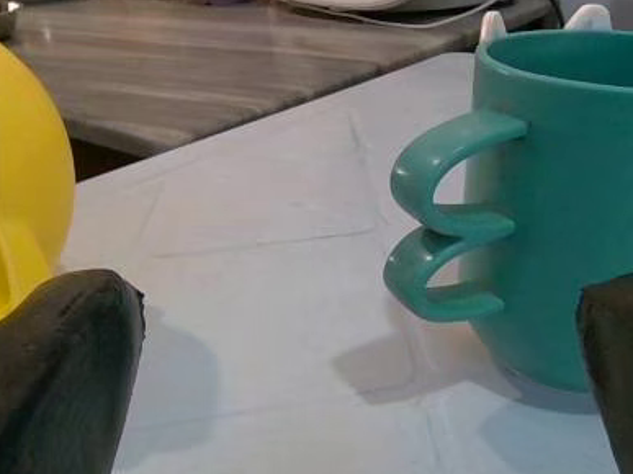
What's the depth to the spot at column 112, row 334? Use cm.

8.8 centimetres.

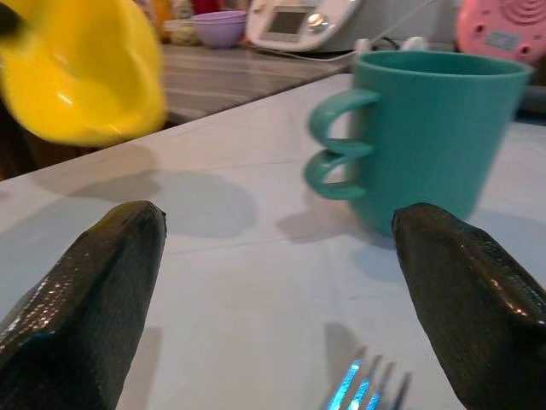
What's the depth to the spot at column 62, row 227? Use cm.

20.4 centimetres.

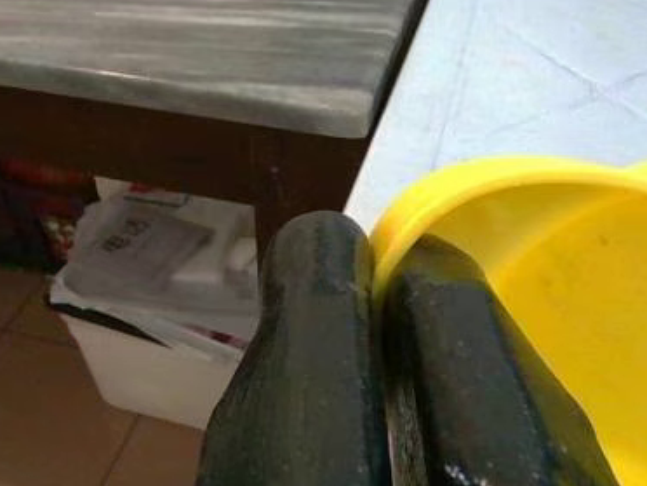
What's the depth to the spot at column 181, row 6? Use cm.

38.3 centimetres.

